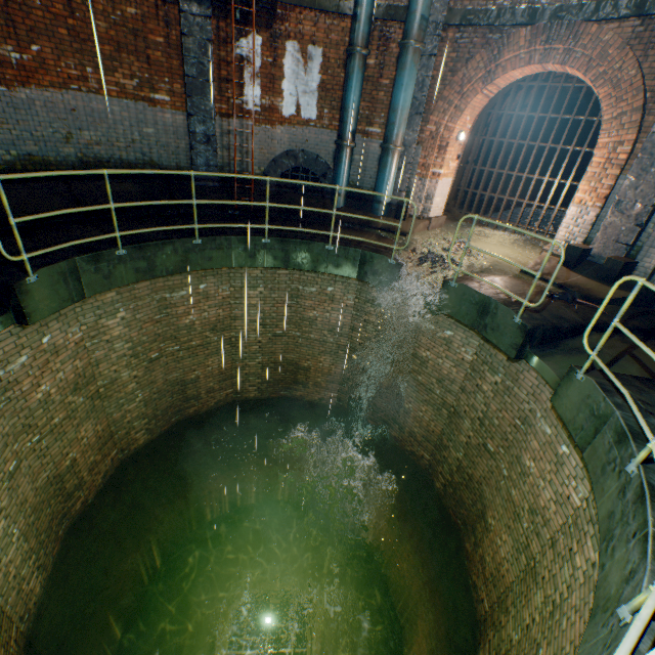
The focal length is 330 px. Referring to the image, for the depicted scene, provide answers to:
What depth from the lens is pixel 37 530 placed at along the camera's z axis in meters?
5.39

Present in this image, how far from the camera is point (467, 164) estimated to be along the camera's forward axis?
11.8 m

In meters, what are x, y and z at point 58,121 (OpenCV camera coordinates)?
(-5.71, -4.39, 6.96)

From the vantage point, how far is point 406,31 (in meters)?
7.61

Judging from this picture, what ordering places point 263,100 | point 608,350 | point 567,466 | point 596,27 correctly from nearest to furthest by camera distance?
point 567,466, point 608,350, point 596,27, point 263,100

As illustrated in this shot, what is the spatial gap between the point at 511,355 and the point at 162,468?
903 cm

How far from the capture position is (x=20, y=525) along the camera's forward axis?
4.99m

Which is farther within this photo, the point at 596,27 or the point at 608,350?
the point at 596,27

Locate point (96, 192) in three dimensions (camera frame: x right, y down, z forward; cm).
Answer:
(-534, -311, 757)

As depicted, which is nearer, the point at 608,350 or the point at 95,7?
the point at 608,350

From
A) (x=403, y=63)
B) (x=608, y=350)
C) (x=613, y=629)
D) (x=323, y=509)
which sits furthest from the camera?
(x=323, y=509)

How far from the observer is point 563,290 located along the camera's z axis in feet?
21.4

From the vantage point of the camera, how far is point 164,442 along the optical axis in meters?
8.70

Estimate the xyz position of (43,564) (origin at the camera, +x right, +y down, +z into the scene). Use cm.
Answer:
(-481, 401, 554)

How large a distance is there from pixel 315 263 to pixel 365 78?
532 cm

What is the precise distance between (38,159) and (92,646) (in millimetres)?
10724

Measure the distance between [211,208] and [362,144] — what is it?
465 cm

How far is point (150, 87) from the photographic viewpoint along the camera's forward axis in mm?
7750

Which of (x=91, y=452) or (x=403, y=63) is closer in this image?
(x=91, y=452)

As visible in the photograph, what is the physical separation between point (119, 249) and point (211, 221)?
2578mm

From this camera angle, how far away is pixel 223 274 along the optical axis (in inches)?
302

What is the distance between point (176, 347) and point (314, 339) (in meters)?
3.48

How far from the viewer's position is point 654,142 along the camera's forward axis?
19.8 feet
